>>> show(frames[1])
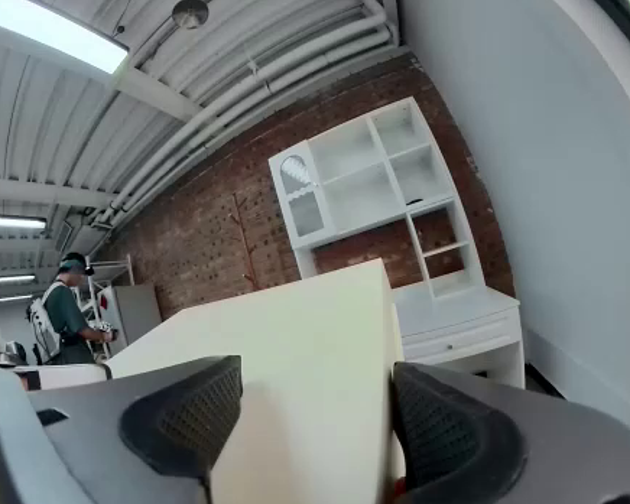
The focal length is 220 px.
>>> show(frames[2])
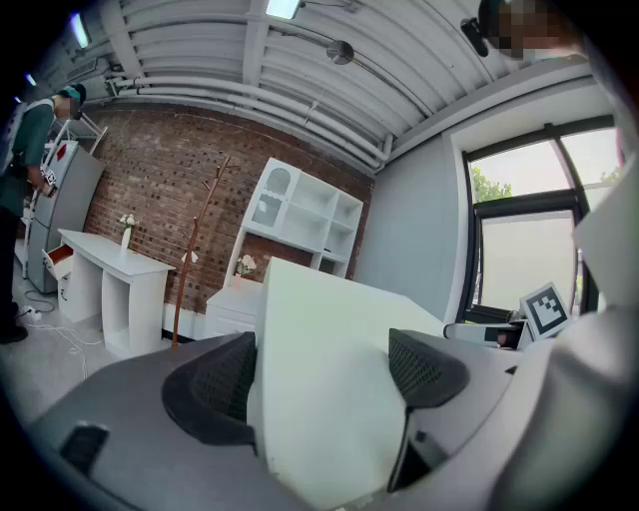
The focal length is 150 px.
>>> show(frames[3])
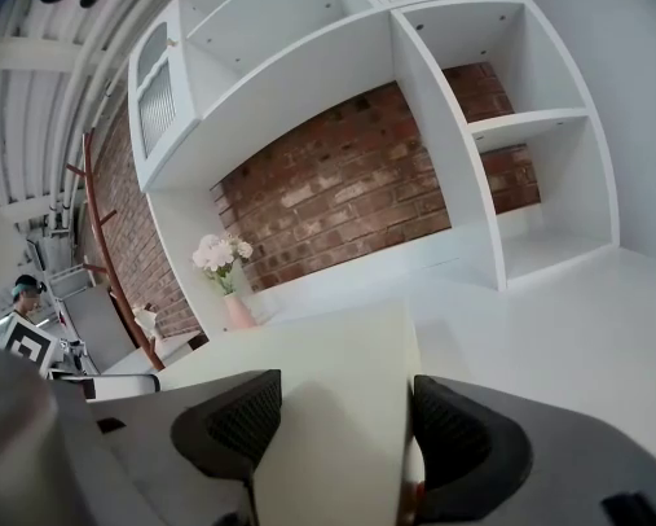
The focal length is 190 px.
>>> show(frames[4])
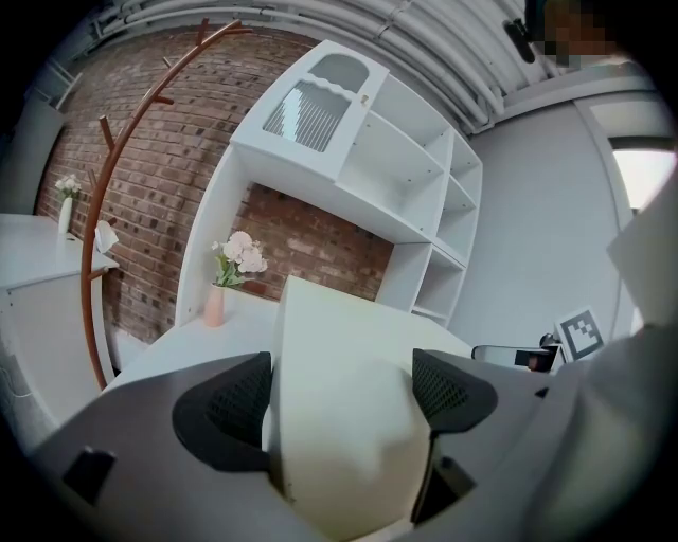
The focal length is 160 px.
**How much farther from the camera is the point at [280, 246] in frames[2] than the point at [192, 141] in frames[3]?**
1.12 m.

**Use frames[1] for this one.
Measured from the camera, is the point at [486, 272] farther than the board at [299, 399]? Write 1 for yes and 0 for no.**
1

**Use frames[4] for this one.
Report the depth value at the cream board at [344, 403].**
0.06 m.

